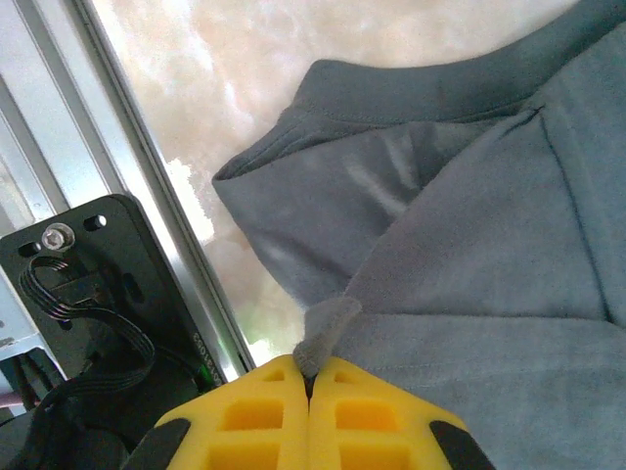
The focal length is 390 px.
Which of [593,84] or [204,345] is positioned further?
[204,345]

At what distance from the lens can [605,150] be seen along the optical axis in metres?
0.15

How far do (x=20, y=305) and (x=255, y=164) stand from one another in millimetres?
143

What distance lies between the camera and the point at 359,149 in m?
0.17

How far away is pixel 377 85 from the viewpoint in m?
0.17

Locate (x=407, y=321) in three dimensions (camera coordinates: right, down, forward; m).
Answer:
(0.040, 0.033, 0.152)

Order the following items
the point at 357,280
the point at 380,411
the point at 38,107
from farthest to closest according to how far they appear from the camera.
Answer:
1. the point at 38,107
2. the point at 357,280
3. the point at 380,411

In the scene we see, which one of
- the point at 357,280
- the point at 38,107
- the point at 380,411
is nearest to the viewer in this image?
the point at 380,411

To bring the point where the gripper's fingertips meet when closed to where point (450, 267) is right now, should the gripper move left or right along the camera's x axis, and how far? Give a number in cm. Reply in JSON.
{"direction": "right", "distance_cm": 5.8}

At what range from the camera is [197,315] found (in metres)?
0.20

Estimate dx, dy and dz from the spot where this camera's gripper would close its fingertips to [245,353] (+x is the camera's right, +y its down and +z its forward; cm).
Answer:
(-3.3, 2.7, 11.0)

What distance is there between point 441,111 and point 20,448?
0.610 feet

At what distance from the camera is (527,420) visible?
0.556 ft

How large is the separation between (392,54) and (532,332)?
0.449 ft

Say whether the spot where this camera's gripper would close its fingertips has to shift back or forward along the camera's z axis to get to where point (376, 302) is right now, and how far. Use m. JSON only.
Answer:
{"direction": "forward", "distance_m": 0.057}

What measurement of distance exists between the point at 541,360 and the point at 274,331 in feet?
0.41

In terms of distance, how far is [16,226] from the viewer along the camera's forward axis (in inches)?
7.35

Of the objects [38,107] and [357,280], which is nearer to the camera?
[357,280]

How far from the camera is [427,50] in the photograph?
170 mm

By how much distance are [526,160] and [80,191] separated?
0.20 m

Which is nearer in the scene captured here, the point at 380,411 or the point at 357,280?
the point at 380,411

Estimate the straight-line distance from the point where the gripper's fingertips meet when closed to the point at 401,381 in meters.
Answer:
0.07

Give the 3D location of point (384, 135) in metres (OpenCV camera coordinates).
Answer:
(0.034, -0.044, 0.167)

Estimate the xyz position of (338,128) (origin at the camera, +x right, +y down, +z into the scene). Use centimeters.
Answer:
(1.5, -4.9, 17.3)

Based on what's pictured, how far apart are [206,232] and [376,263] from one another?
86mm

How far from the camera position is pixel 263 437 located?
2.34 inches

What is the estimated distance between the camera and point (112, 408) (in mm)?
141
